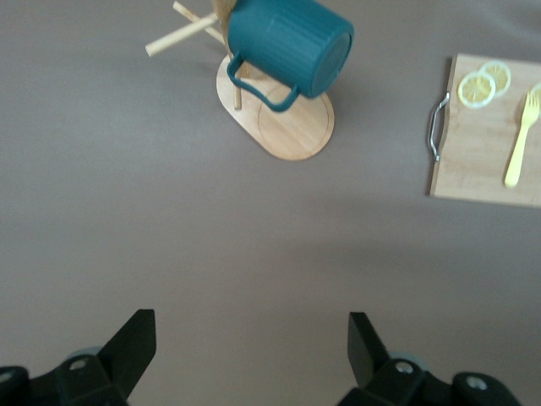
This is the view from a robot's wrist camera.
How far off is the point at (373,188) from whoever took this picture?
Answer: 58.0 cm
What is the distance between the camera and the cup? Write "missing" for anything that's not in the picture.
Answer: 28.6 cm
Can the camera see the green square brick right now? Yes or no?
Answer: no
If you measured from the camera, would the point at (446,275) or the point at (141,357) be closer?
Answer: the point at (141,357)
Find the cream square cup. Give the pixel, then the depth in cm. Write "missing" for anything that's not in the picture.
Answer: missing
